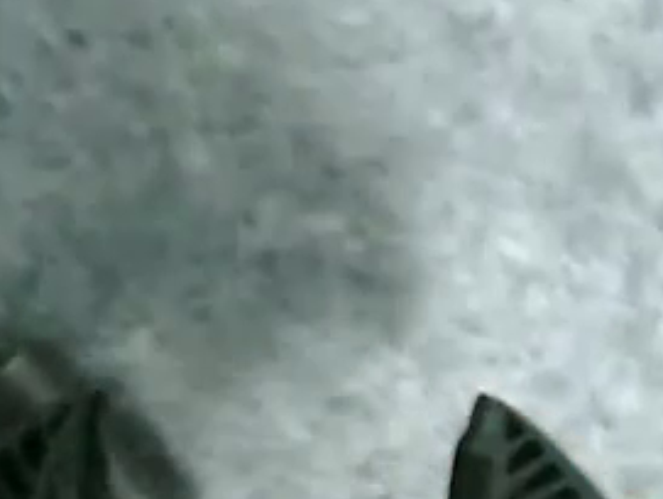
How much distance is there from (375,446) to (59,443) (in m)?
0.050

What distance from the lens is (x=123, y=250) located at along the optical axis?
139mm

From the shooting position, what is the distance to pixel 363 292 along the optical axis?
148mm

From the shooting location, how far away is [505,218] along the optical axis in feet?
0.503

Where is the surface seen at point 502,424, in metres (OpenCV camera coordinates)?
(0.017, 0.017, 0.114)

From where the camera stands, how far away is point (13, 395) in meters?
0.128

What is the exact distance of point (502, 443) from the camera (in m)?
0.111

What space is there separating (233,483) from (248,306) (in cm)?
2.3

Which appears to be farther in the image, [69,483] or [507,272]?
[507,272]

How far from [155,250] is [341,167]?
2.7cm

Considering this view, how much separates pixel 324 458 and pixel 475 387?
0.90 inches

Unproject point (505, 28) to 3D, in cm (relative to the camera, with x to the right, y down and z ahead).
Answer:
(2.3, -3.0, 15.4)

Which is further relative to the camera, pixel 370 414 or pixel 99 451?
pixel 370 414

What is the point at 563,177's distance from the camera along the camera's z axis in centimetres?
15.6

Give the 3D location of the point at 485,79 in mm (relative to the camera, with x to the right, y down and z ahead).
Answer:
(21, -23, 153)

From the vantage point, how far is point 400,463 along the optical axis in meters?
0.148

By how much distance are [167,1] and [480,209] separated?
5.0 centimetres

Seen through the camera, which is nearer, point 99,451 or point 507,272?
point 99,451

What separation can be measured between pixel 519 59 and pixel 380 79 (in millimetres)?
20

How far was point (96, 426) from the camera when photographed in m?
0.118

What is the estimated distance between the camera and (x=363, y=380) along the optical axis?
0.147 meters
